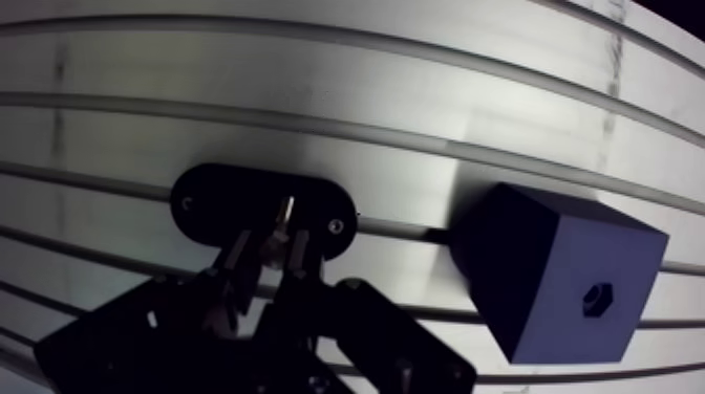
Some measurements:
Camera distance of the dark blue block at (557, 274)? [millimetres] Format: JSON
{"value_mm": 155}
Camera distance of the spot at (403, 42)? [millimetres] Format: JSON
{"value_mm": 203}
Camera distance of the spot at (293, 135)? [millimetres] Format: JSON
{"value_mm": 211}
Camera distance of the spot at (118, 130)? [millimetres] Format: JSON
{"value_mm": 207}
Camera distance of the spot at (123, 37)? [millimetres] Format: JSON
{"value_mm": 193}
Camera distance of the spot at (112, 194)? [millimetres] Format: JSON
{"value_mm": 217}
